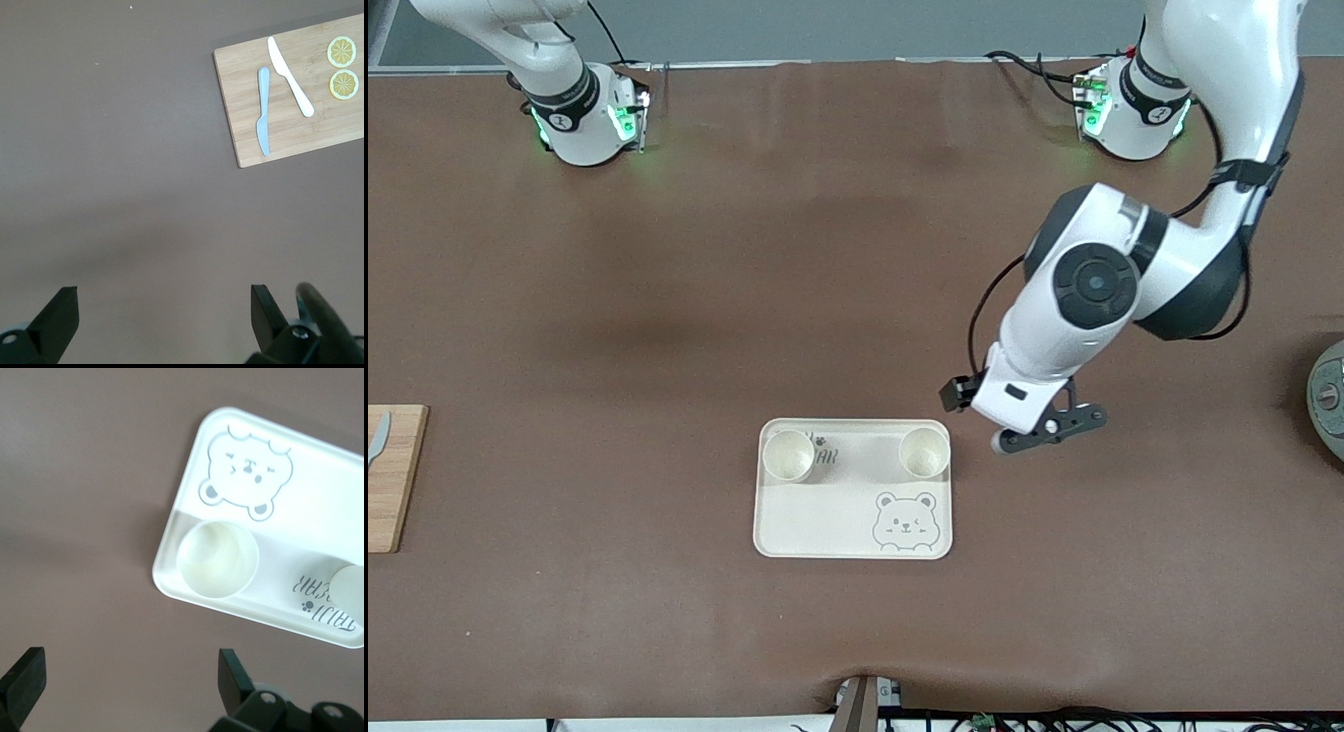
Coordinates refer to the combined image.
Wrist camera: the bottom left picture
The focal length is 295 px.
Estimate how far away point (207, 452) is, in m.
0.328
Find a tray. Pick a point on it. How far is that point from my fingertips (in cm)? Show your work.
Where the fingertips would meet: at (132, 664), depth ≈ 16.4 cm
Tray: at (353, 490), depth ≈ 34.6 cm
Forward = object depth − fingertip depth = 34.6 − 16.4 = 18.2 cm
Right of the fingertips ≈ 25.1 cm
Down from the fingertips ≈ -13.7 cm
Straight-line distance = √(forward² + right² + down²) = √(18.2² + 25.1² + (-13.7)²) = 33.9 cm
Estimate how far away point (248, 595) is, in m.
0.368
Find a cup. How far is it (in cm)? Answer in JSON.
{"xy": [217, 559], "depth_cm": 35.0}
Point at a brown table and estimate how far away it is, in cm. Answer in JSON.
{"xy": [19, 505], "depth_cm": 33.4}
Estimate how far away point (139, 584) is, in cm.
36.0
